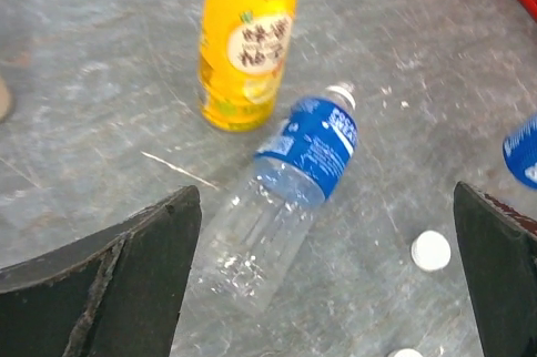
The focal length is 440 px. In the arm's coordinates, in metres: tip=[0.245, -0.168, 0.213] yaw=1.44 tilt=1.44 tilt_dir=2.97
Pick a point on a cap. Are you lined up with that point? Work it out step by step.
Cap: pixel (431, 251)
Where the gripper would land if lowered straight down: (252, 314)
Offset right in the picture ≈ 0.142 m
Offset up in the picture ≈ 0.056 m
Picture right, in the arm's axes = (cos(yaw), sin(yaw)) = (cos(1.44), sin(1.44)) = (0.130, 0.991)
Picture up, in the arm's axes = (-sin(yaw), cos(yaw)) = (-0.991, 0.130)
Move = offset right × picture right + offset up × picture up = 0.142 × (0.130, 0.991) + 0.056 × (-0.991, 0.130) = (-0.037, 0.148) m
Target = tip + move = (0.245, -0.168) + (-0.037, 0.148) = (0.208, -0.020) m
Distance to move = √((-0.037)² + 0.148²) = 0.153 m
Lined up (within 0.02 m)? 0.153 ≥ 0.02, so no
